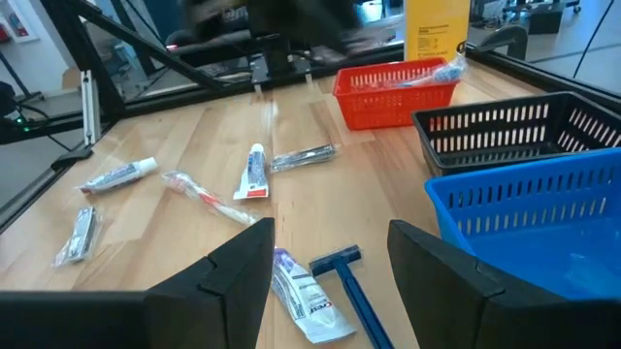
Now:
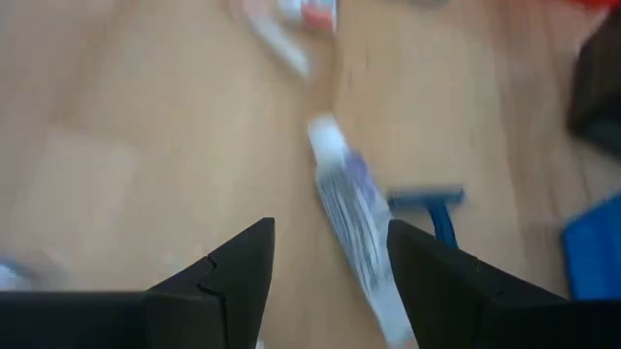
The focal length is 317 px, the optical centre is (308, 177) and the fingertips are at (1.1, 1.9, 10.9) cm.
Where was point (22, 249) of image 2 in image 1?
out of view
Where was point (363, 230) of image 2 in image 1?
[289, 287]
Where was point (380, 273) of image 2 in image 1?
[304, 308]
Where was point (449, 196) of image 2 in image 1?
[351, 255]
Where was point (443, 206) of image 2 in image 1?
[345, 264]
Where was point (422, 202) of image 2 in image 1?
[332, 264]
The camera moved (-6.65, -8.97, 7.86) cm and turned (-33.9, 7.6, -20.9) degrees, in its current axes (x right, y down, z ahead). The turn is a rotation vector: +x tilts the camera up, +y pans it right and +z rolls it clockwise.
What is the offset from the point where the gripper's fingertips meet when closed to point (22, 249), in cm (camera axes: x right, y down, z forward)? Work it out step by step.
In image 1: out of view, so can't triangulate
Depth ~ 12.4 cm
Right of the camera = (x - centre x) * depth / focal length = (22 - 308) * 12.4 / 317 = -11.2 cm
Down from the camera = (y - centre y) * depth / focal length = (249 - 177) * 12.4 / 317 = 2.8 cm
From the fingertips = (right, down, depth) - fingertips = (-11.2, 2.8, 12.4) - (1.1, 1.9, 10.9) = (-12.3, 0.9, 1.5) cm
Would closing now pinch that exact spot? no
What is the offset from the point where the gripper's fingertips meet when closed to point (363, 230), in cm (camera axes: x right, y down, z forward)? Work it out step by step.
In image 1: (289, 287)
Lens distortion: small
With the camera's turn undone = (289, 287) rotated by (33.9, -7.6, 20.9) degrees = (243, 75)
Shift in y = 75 - 230 = -155 px
Pixels from centre = 75 - 177 = -102 px
Depth = (focal length * move down - pixels from centre * move ahead) / shift = (317 * (-8.97) - (-102) * 7.86) / (-155) = (-2843.49 - (-801.72)) / (-155) = -2041.77 / (-155) = 13.2 cm
Right of the camera = (x - centre x) * depth / focal length = (363 - 308) * 13.2 / 317 = 2.3 cm
Down from the camera = (y - centre y) * depth / focal length = (230 - 177) * 13.2 / 317 = 2.2 cm
From the fingertips = (right, down, depth) - fingertips = (2.3, 2.2, 13.2) - (1.1, 1.9, 10.9) = (1.2, 0.3, 2.3) cm
Would closing now pinch that exact spot? no
